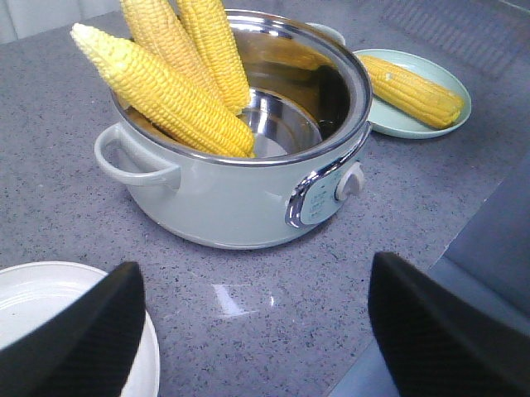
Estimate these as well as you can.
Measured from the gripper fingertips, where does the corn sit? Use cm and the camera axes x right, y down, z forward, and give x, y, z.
[-7.3, -10.0, 20.2]
